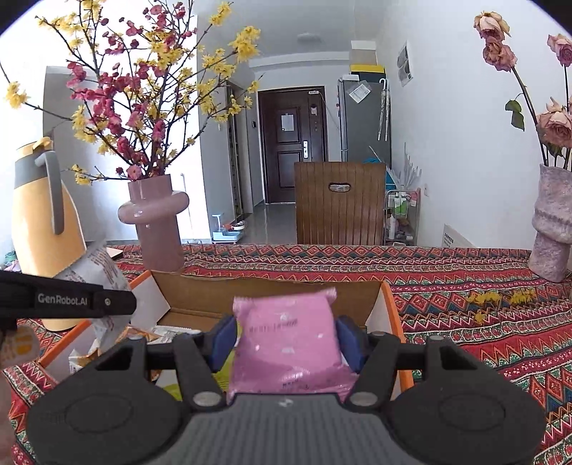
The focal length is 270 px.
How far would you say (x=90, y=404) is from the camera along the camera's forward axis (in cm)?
4.3

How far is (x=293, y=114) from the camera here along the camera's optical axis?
412.1cm

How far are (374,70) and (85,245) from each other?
319.3 centimetres

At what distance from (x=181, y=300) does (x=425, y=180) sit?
1.759 metres

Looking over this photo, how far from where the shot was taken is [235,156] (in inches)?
135.57

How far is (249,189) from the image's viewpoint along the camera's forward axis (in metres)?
3.775

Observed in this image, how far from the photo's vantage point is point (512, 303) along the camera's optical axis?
1.031 ft

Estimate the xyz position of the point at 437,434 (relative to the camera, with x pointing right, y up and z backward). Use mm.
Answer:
(31, -36, -39)

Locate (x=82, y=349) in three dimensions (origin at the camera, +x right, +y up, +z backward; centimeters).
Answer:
(-22.4, -10.0, -21.4)

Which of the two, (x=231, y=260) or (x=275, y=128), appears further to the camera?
(x=275, y=128)

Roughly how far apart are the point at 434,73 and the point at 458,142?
527mm

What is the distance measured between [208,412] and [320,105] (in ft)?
15.741

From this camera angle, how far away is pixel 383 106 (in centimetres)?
241.5

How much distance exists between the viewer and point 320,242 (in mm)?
1154

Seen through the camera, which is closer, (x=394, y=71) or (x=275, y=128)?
(x=394, y=71)

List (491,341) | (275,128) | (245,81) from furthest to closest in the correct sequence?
(275,128) → (245,81) → (491,341)

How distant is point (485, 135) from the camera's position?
0.780 m

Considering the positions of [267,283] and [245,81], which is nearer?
[267,283]

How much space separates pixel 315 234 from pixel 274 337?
1047 mm

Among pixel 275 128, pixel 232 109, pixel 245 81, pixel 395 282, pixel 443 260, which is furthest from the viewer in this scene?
pixel 275 128

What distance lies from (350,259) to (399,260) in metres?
0.102

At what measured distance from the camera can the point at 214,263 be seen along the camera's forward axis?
546mm

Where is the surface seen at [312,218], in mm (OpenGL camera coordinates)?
(110, 172, -1130)
